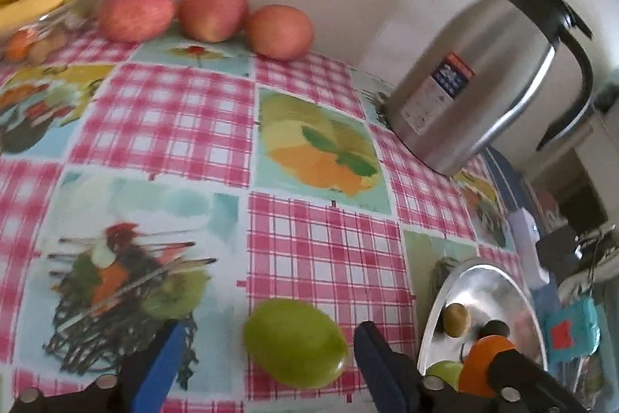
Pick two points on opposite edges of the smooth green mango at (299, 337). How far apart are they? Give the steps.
True span ≈ 3.8 cm
Edges: (272, 379), (319, 309)
Span in the image = √((319 - 272)² + (379 - 309)²) = 84 px
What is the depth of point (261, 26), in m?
0.24
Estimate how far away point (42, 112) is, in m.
0.16
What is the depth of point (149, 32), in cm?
21.3
